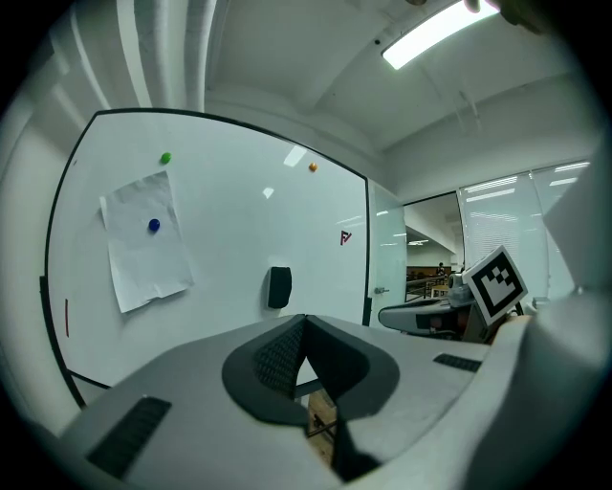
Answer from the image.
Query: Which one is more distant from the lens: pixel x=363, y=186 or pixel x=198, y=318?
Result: pixel x=363, y=186
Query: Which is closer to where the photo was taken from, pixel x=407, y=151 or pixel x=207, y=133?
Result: pixel x=207, y=133
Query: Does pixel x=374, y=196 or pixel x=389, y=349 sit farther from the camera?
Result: pixel x=374, y=196
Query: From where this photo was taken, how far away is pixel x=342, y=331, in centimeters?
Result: 7.9 centimetres
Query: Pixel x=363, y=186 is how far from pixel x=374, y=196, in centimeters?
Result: 149.8 centimetres
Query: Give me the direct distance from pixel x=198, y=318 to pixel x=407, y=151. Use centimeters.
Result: 335.0 centimetres
